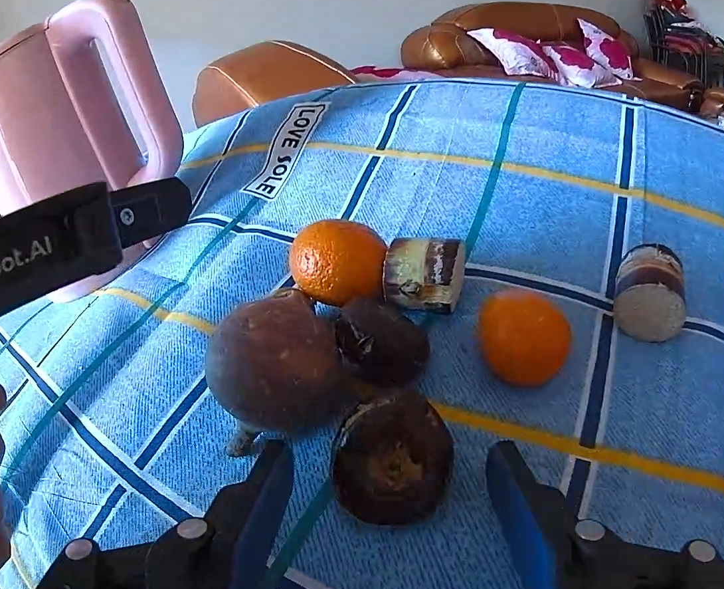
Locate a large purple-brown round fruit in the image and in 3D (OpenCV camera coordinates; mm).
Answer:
[277, 368], at (-26, 23, 123)

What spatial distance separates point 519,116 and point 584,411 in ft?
0.630

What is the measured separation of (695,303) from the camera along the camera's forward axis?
15.3 centimetres

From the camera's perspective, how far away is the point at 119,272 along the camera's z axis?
0.282 metres

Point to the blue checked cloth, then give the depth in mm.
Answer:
[516,197], 217 mm

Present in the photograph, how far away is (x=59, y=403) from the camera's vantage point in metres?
0.177

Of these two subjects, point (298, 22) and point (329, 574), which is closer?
point (329, 574)

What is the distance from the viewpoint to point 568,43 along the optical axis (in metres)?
2.069

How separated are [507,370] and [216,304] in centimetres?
15.1

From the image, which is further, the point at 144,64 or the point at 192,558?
the point at 144,64

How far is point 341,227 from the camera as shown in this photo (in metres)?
0.180

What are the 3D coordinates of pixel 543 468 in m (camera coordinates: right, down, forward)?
(0.060, 0.056, 0.116)

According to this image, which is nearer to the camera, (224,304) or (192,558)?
(192,558)

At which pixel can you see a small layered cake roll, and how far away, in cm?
[424,282], 16.5 cm

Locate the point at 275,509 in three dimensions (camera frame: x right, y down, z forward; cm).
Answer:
(-2.3, 5.4, 9.3)

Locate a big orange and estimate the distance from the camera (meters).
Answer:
(338, 262), 0.172 meters

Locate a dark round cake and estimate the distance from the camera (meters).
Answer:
(393,465), 0.109 meters

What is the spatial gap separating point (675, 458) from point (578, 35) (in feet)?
9.977

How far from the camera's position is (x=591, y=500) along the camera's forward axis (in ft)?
0.336

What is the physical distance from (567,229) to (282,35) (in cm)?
219.4

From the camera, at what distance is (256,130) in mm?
324

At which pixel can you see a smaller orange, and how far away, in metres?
(524,338), 0.134 metres

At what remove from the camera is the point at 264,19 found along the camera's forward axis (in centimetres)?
174.2
